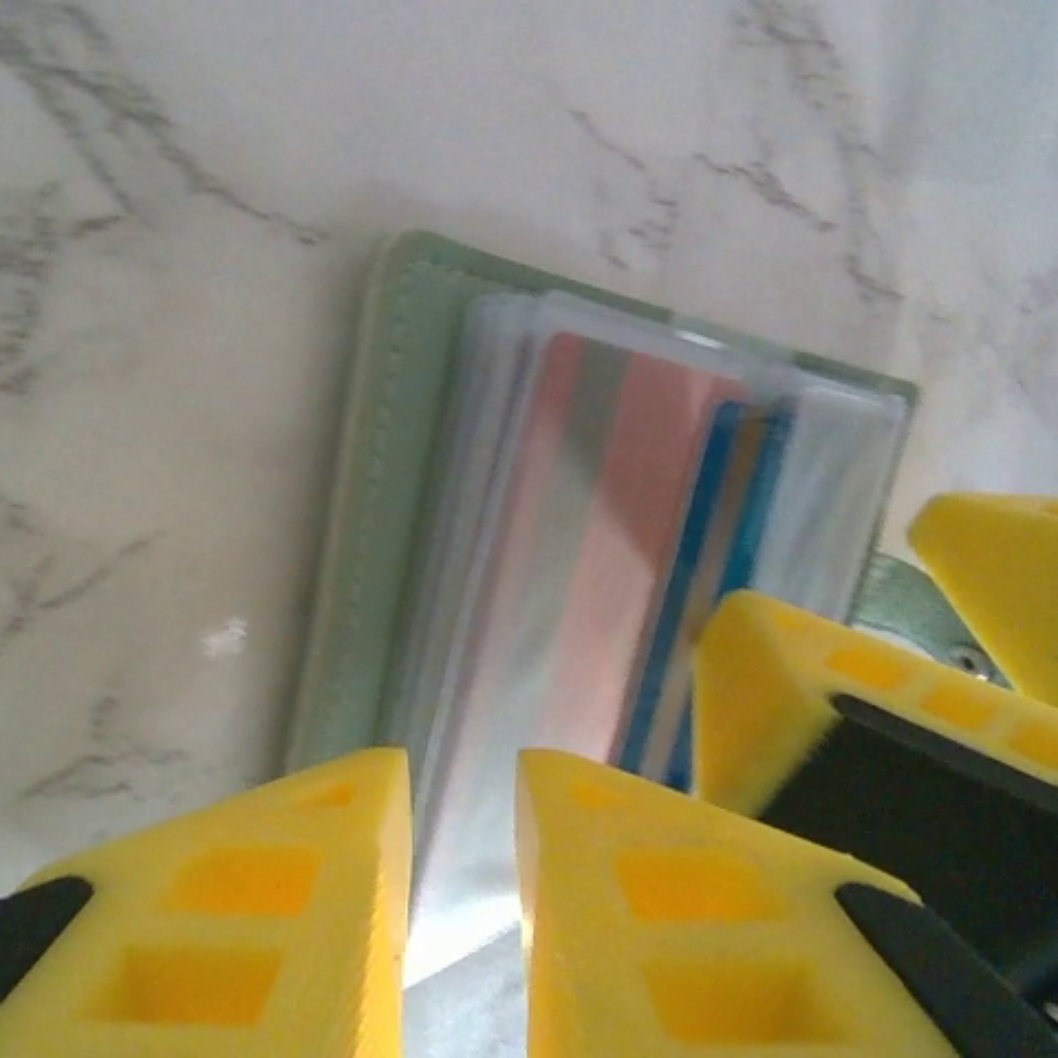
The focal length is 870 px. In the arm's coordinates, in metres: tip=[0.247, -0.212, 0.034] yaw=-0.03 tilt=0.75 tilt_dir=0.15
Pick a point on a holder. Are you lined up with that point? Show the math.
Holder: pixel (344, 508)
Spot straight below the gripper: (328, 693)
Gap right in the picture ≈ 0.004 m
Gap up in the picture ≈ 0.025 m
Picture right, in the arm's axes = (cos(yaw), sin(yaw)) = (cos(-0.03), sin(-0.03)) = (1.000, -0.030)
Picture up, in the arm's axes = (-sin(yaw), cos(yaw)) = (0.030, 1.000)
Move = gap right × picture right + gap up × picture up = 0.004 × (1.000, -0.030) + 0.025 × (0.030, 1.000) = (0.005, 0.025) m
Goal = tip + move = (0.247, -0.212) + (0.005, 0.025) = (0.252, -0.187) m
Distance to move = √(0.005² + 0.025²) = 0.025 m
Lined up (within 0.02 m)? 0.025 ≥ 0.02, so no
